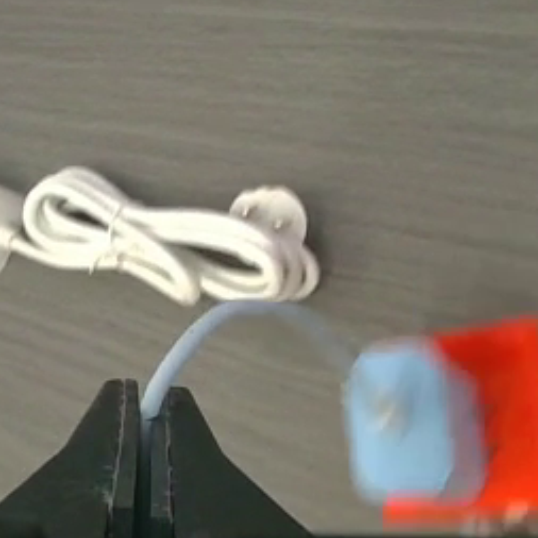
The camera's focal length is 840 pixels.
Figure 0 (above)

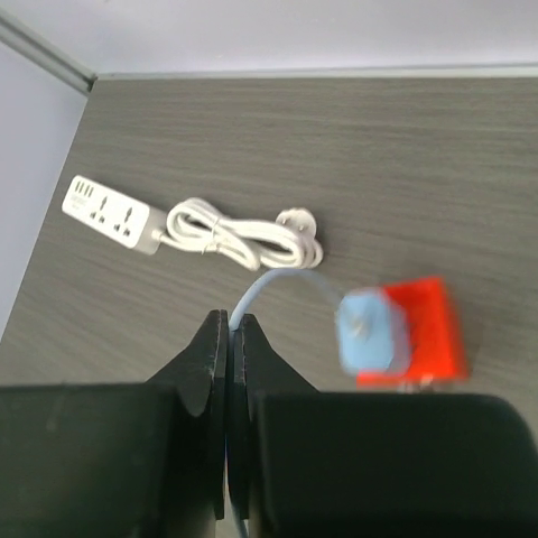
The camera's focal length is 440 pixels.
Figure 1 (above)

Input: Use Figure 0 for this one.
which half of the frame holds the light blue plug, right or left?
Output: Right
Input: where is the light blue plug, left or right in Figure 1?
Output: Right
